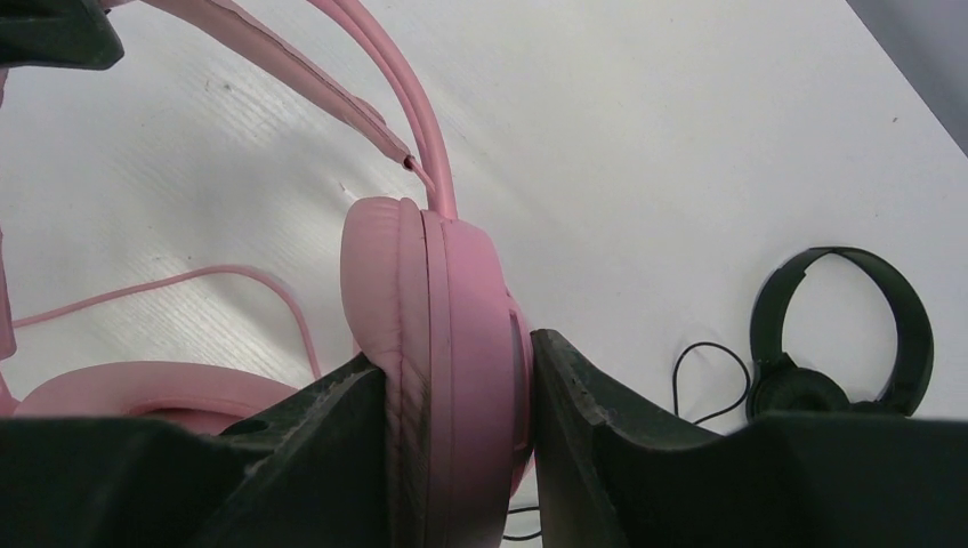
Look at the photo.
If this photo were printed on clear film and viewed from the back, would the pink headphones at (435, 319) be on the right or left of the black headphones at (791, 388)?
Right.
If the camera's near clipping plane were pushed steadily outward, which of the black headphones at (791, 388) or the pink headphones at (435, 319) would get clipped first?
The pink headphones.
If I tell the robot to shift its gripper rightward in the camera frame, will that help it reach the black headphones at (791, 388)?
Yes.
If the arm drove the camera straight at either of the black headphones at (791, 388) or the pink headphones at (435, 319) at the same speed, which would leave less time to stop before impact?
The pink headphones.
